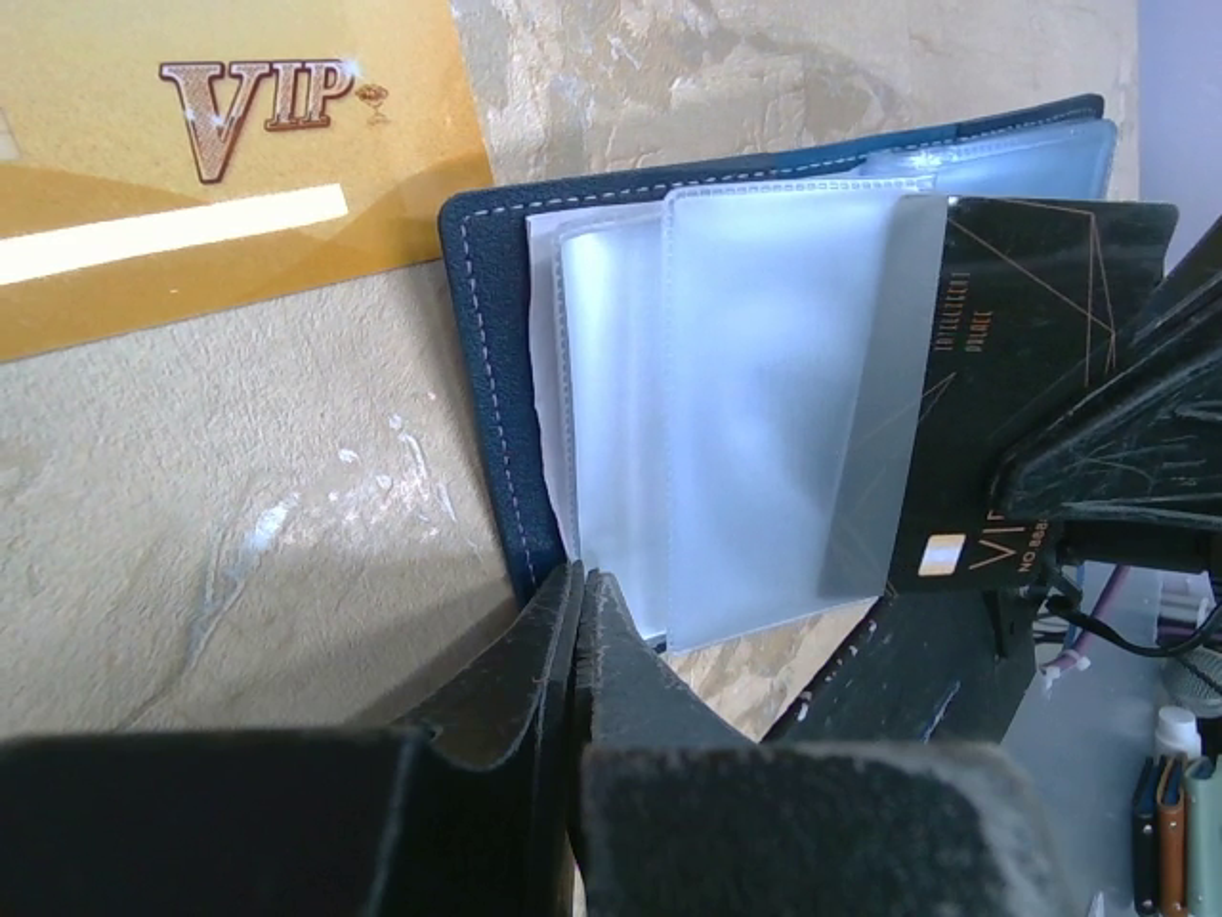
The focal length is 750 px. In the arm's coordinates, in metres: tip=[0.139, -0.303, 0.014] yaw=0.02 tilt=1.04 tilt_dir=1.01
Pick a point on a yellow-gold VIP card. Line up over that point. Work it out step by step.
Yellow-gold VIP card: at (218, 153)
Spot straight below the gripper: (563, 583)
Offset right in the picture ≈ -0.066 m
Offset up in the picture ≈ 0.068 m
Picture right, in the arm's axes = (cos(yaw), sin(yaw)) = (cos(0.02), sin(0.02)) = (1.000, 0.020)
Picture up, in the arm's axes = (-sin(yaw), cos(yaw)) = (-0.020, 1.000)
Move = offset right × picture right + offset up × picture up = -0.066 × (1.000, 0.020) + 0.068 × (-0.020, 1.000) = (-0.067, 0.067) m
Target = tip + move = (0.139, -0.303) + (-0.067, 0.067) = (0.072, -0.236) m
Length of the move = √((-0.067)² + 0.067²) = 0.095 m
Already lined up (within 0.02 m)? 0.095 ≥ 0.02, so no
